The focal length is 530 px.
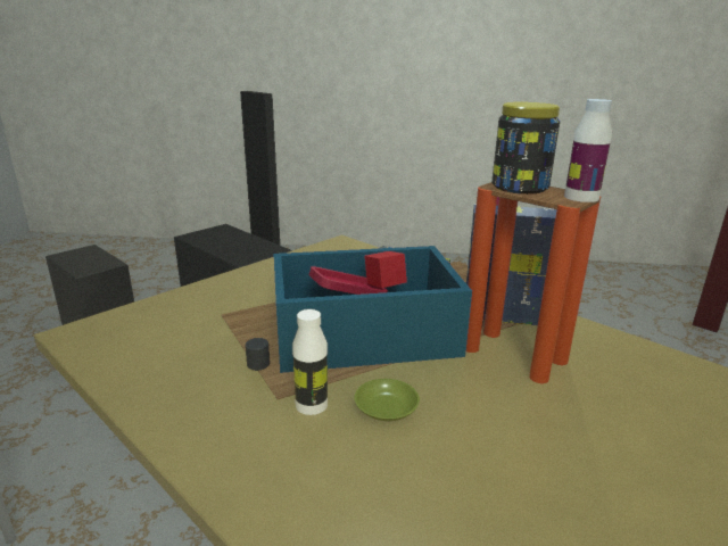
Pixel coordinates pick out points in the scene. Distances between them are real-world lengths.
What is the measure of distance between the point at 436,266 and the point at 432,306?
0.151 m

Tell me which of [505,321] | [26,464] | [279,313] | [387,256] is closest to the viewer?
[279,313]

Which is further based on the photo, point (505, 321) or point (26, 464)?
point (26, 464)

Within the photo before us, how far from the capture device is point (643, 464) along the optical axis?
0.650 metres

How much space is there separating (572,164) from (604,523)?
0.441 metres

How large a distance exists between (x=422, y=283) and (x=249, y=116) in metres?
2.069

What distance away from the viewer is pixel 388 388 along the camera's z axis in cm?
77.1

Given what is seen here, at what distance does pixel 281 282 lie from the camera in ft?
2.740

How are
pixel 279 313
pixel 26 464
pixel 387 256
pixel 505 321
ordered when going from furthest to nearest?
1. pixel 26 464
2. pixel 505 321
3. pixel 387 256
4. pixel 279 313

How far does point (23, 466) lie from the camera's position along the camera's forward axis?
189.8 cm

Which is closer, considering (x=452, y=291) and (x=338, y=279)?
(x=452, y=291)

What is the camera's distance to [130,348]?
877 mm

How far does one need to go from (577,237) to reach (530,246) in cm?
14.6

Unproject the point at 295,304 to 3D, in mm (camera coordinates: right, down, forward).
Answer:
(-101, 46, 774)

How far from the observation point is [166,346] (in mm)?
885

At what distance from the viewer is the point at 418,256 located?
3.234 ft

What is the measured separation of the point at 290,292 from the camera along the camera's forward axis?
971 millimetres

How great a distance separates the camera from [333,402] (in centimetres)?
75.5

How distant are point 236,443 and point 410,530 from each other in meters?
0.249

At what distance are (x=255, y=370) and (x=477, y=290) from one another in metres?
0.368

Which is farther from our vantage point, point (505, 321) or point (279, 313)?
point (505, 321)

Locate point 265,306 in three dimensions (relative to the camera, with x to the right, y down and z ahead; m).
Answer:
(-0.190, 0.065, 1.020)

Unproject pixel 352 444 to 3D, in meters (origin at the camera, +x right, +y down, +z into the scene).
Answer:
(-0.015, 0.219, 0.676)
